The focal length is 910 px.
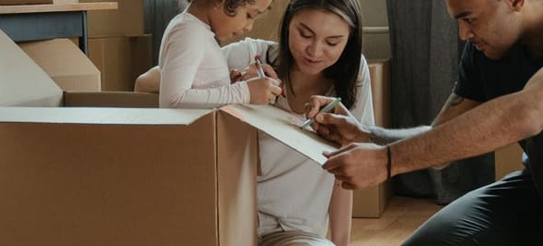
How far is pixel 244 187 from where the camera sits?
1404mm

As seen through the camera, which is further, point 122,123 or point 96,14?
point 96,14

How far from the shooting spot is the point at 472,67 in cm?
198

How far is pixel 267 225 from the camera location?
1787 mm

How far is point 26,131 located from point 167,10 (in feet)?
7.79

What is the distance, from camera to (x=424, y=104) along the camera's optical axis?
348 cm

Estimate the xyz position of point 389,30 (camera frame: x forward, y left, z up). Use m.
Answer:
(3.49, -0.45, 0.36)

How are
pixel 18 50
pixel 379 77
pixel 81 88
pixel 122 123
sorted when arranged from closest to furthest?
pixel 122 123, pixel 18 50, pixel 81 88, pixel 379 77

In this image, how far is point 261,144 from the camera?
6.08 feet

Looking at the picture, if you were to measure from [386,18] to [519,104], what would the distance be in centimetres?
217

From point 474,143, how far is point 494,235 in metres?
0.41

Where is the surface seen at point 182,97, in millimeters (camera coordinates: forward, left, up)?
(1631, 161, 46)

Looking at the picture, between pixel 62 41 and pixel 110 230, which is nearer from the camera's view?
pixel 110 230

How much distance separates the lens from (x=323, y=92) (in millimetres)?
1970

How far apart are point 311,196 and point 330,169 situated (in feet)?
1.53

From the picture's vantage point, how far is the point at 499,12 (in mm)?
1734

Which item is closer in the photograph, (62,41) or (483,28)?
(483,28)

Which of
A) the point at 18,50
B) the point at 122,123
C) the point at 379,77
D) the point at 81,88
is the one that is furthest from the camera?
the point at 379,77

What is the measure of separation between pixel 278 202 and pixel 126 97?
364mm

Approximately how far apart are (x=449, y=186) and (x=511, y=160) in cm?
42

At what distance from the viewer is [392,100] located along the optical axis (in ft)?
11.6

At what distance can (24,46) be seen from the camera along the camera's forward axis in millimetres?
2296

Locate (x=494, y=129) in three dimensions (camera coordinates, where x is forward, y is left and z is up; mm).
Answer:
(1462, -356, -11)
